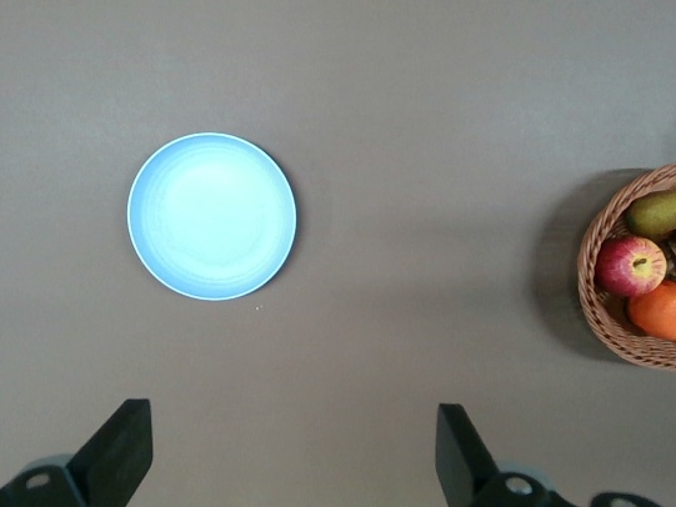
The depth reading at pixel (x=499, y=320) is 630 mm.
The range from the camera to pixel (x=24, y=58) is 550 mm.
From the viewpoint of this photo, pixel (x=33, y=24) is 545 mm away.
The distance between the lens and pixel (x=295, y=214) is 574 mm.
